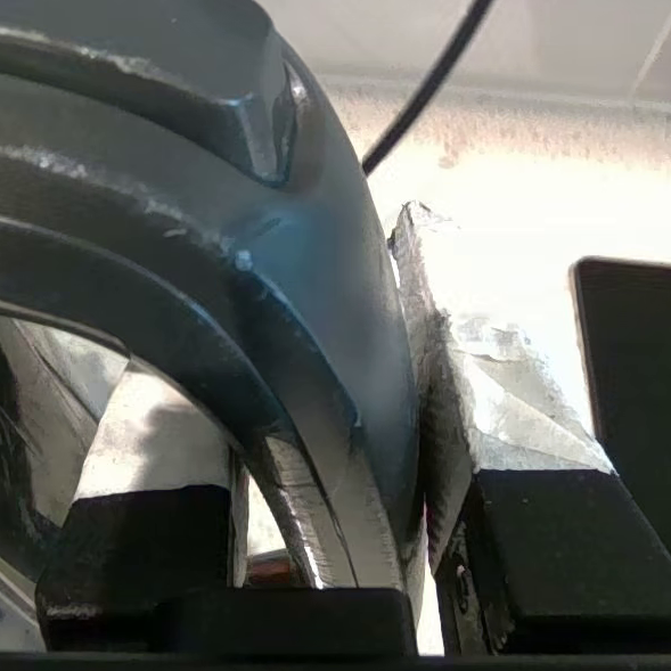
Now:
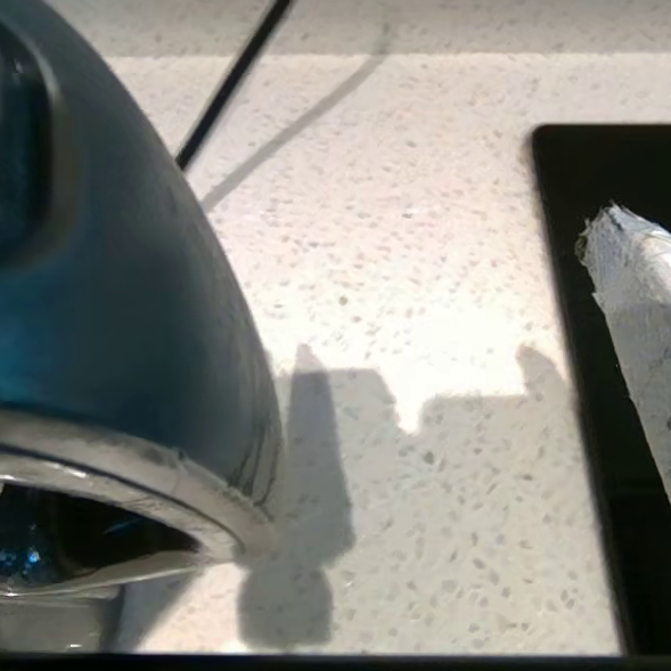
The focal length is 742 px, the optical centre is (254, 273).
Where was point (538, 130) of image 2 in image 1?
[582, 262]
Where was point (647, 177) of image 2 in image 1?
out of view
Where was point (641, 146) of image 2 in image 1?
out of view
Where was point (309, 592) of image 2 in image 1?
out of view
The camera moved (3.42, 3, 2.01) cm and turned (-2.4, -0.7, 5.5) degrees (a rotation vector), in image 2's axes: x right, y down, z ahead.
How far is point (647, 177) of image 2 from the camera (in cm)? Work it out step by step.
Same point in image 1: out of view, so can't triangulate
Depth by eye ≈ 34.8 cm
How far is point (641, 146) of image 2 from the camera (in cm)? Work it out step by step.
Same point in image 1: out of view, so can't triangulate
Depth by eye ≈ 35.6 cm
